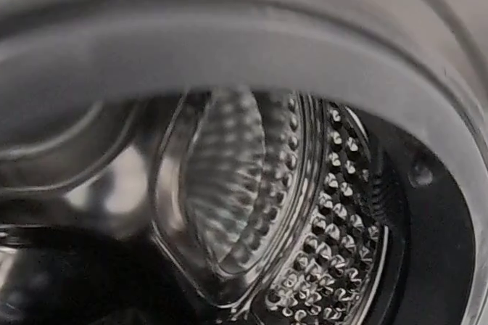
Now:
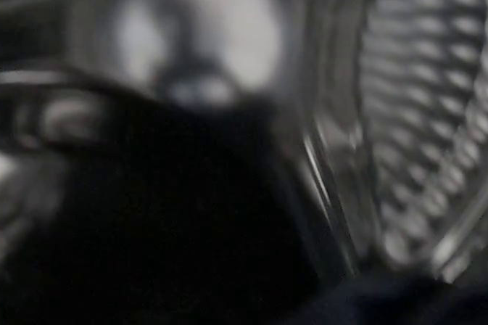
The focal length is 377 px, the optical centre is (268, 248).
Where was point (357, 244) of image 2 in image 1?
[196, 272]
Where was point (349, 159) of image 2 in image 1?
[183, 234]
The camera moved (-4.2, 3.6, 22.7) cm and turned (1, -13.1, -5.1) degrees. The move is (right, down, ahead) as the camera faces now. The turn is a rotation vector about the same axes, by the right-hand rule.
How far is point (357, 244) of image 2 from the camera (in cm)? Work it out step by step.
In image 1: (196, 272)
Lens distortion: small
Without the rotation = (196, 272) rotated by (-1, 13.1, 5.1) degrees = (281, 276)
Disparity in x = 281 - 357 = -76 px
Pixels from centre = 281 - 268 = 13 px
Depth = (focal length * move right - pixels from centre * move ahead) / disparity = (377 * (-4.2) - 13 * 22.7) / (-76) = (-1583.4 - 295.1) / (-76) = -1878.5 / (-76) = 24.7 cm
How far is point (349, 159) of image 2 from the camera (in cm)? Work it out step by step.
In image 1: (183, 234)
Lens distortion: small
Without the rotation = (183, 234) rotated by (-1, 13.1, 5.1) degrees = (272, 237)
Disparity in y = 237 - 159 = 78 px
Pixels from centre = 237 - 248 = -11 px
Depth = (focal length * move down - pixels from centre * move ahead) / disparity = (377 * 3.6 - (-11) * 22.7) / 78 = (1357.2 - (-249.7)) / 78 = 1606.9 / 78 = 20.6 cm
